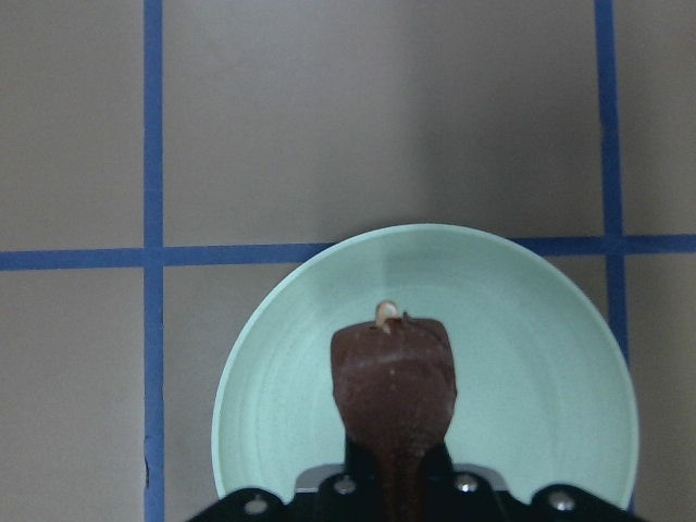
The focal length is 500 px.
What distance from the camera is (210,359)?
258mm

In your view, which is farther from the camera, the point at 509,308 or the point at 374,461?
the point at 509,308

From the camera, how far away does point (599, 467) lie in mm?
243

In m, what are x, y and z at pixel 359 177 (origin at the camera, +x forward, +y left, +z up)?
(0.262, -0.003, 0.043)

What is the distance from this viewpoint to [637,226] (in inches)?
10.33

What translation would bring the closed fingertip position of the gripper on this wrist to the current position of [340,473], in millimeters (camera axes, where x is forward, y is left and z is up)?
(-43, 15, 9)

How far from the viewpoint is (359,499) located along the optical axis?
0.11 meters

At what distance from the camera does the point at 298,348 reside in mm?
252

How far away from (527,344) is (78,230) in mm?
238

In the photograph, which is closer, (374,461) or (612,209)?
(374,461)

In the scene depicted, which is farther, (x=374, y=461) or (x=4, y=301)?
(x=4, y=301)

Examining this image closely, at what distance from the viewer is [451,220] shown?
26.2cm

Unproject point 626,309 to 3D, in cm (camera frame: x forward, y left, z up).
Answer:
(26.1, -14.2, -2.6)

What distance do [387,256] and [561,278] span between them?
0.08 meters

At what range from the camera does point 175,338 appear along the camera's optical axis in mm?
258

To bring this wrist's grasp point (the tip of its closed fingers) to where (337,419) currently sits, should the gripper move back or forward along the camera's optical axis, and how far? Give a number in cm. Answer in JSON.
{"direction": "forward", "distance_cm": 9.3}

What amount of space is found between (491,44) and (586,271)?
5.10 inches

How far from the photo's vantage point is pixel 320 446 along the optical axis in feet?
0.83

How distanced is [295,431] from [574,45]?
24.8cm

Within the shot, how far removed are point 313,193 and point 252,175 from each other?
0.108ft

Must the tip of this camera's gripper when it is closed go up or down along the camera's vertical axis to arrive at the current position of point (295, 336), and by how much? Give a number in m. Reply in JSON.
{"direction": "up", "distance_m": 0.020}

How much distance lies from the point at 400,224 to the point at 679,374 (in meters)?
0.16

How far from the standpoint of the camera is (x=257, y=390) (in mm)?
246

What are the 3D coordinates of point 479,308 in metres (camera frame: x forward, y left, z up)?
(0.256, -0.064, -0.025)

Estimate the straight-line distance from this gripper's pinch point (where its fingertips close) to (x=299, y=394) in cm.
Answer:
10.0
